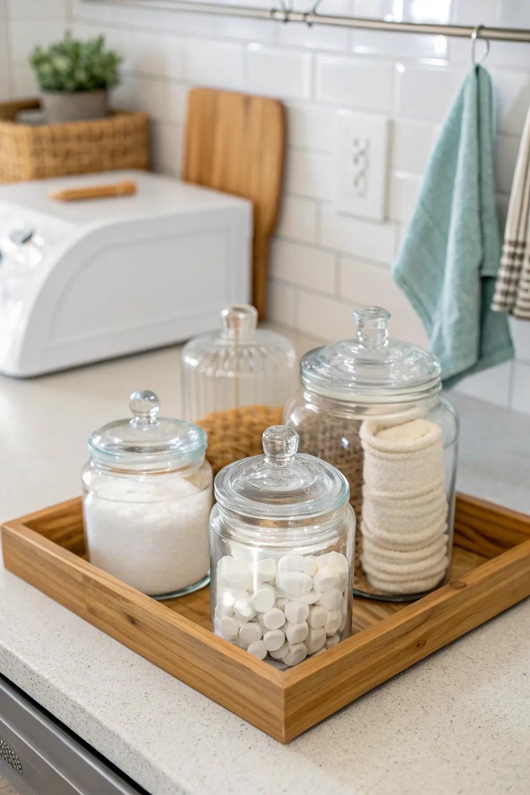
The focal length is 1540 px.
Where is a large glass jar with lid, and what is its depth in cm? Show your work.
Pixel: (384, 452)
Endpoints: (355, 311), (420, 595)
Span in the image = sqrt((420 - 355)^2 + (595 - 311)^2) = 291 px
Actual span ≈ 25.3 cm
Distance = focal length * actual span / span in the image = 1540 * 25.3 / 291 = 133.9 cm
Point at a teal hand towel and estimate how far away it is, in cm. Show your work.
Pixel: (459, 240)
Endpoints: (454, 383), (473, 68)
Span in the image = sqrt((473 - 454)^2 + (383 - 68)^2) = 316 px
Actual span ≈ 34.5 cm
Distance = focal length * actual span / span in the image = 1540 * 34.5 / 316 = 168.1 cm
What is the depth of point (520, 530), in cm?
140.5
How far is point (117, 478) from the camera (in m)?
1.341
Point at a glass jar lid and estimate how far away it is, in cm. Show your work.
Pixel: (370, 365)
Endpoints: (300, 363), (439, 366)
Span in the image = sqrt((439 - 300)^2 + (366 - 363)^2) = 139 px
Actual span ≈ 12.2 cm
Distance = focal length * actual span / span in the image = 1540 * 12.2 / 139 = 135.2 cm
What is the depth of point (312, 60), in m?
1.958
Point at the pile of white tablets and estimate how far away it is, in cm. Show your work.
Pixel: (282, 604)
Endpoints: (215, 607), (347, 601)
Span in the image = sqrt((347 - 215)^2 + (607 - 601)^2) = 132 px
Actual span ≈ 10.4 cm
Distance = focal length * actual span / span in the image = 1540 * 10.4 / 132 = 121.3 cm
